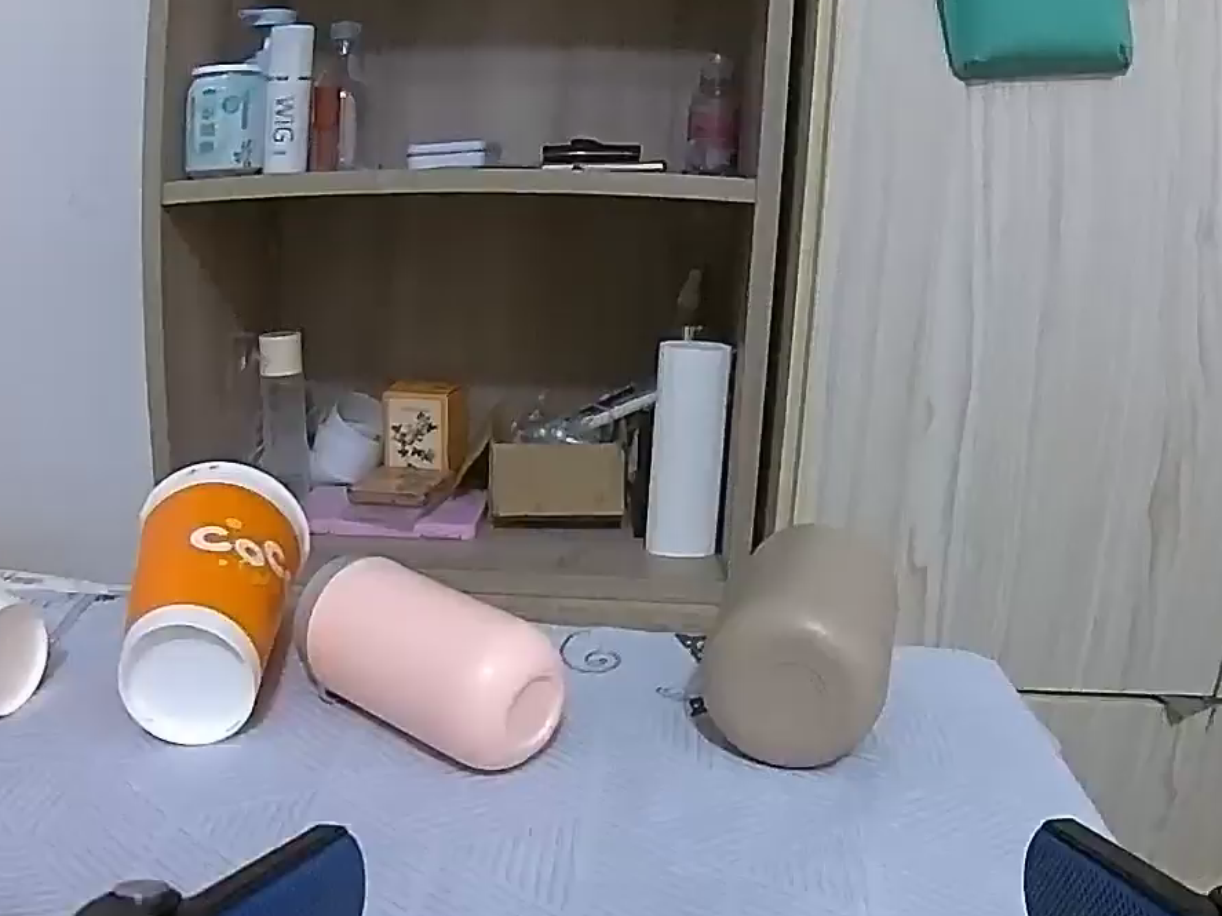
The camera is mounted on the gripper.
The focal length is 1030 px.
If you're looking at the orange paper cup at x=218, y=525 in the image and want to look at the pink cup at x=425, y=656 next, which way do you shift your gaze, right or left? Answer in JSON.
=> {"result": "right"}
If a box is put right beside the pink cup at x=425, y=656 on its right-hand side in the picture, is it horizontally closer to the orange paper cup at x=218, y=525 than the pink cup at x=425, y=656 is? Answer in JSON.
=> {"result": "no"}
